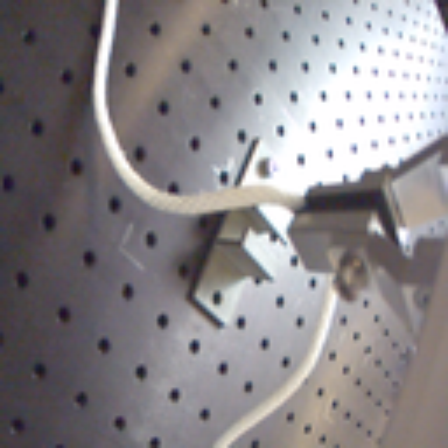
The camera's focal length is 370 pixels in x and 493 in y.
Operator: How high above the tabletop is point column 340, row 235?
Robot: About 4.4 inches.
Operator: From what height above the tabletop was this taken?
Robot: About 7.1 inches.
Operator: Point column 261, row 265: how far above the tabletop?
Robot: About 1.1 inches.
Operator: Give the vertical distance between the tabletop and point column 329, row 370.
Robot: About 0.0 inches.
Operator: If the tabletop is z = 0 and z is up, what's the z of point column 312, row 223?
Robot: About 3.9 inches.
